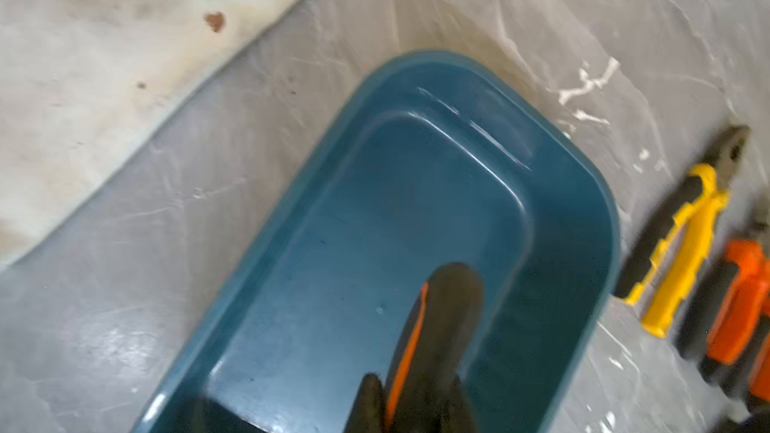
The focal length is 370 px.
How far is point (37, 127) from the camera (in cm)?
17.6
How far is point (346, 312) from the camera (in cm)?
21.9
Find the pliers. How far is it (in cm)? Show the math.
Location: (693, 207)
Endpoints: (658, 208), (713, 237)
Span in the image = sqrt((713 - 658)^2 + (237 - 208)^2) = 62 px
Real span: about 4.7 cm
Depth = focal length * real span / span in the image = 370 * 4.7 / 62 = 28.0 cm
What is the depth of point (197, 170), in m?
0.201
